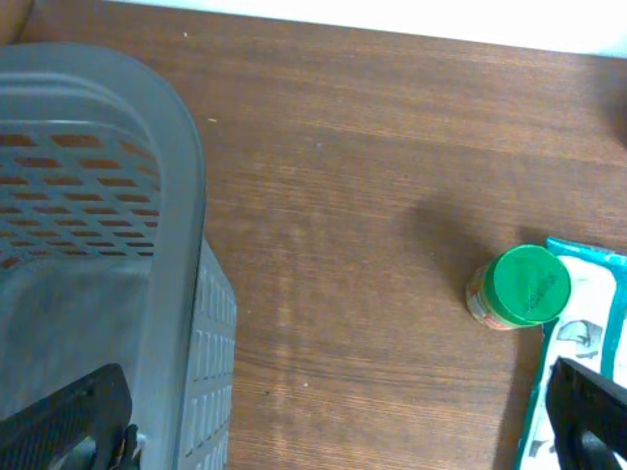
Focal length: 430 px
which way does the grey basket located at (73, 280) need to move to get to the jar? left or right?
Right.

Would the fingertips undershoot the jar if the gripper advanced 10 cm?
Yes.

Will the fingertips go beyond the grey basket located at (73, 280) if the gripper is pushed forward 70 cm?
Yes.

